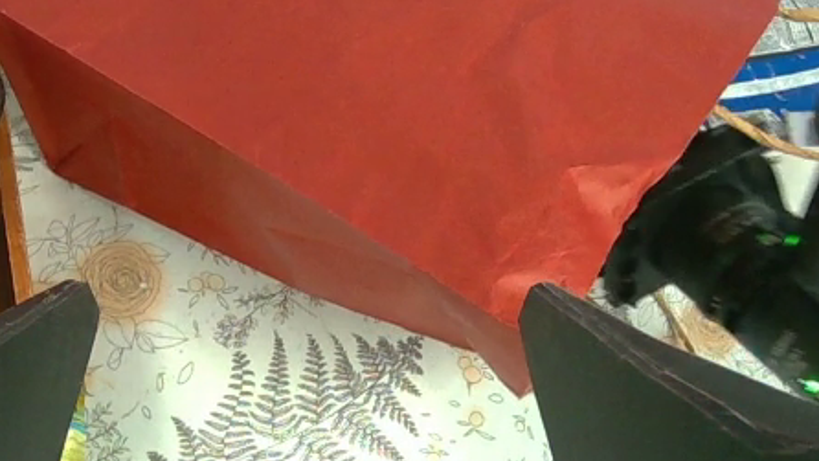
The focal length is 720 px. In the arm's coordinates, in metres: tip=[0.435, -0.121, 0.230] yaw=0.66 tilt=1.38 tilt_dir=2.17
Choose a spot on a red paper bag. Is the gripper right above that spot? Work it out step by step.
Red paper bag: pixel (395, 50)
Spot straight below the gripper: (175, 458)
Gap right in the picture ≈ 0.050 m
Gap up in the picture ≈ 0.125 m
Picture right, in the arm's axes = (cos(yaw), sin(yaw)) = (cos(0.66), sin(0.66)) = (0.790, 0.613)
Picture up, in the arm's axes = (-sin(yaw), cos(yaw)) = (-0.613, 0.790)
Move = gap right × picture right + gap up × picture up = 0.050 × (0.790, 0.613) + 0.125 × (-0.613, 0.790) = (-0.037, 0.129) m
Goal = tip + move = (0.435, -0.121) + (-0.037, 0.129) = (0.398, 0.008) m
Distance to move = √((-0.037)² + 0.129²) = 0.134 m
Lined up (within 0.02 m)? 0.134 ≥ 0.02, so no
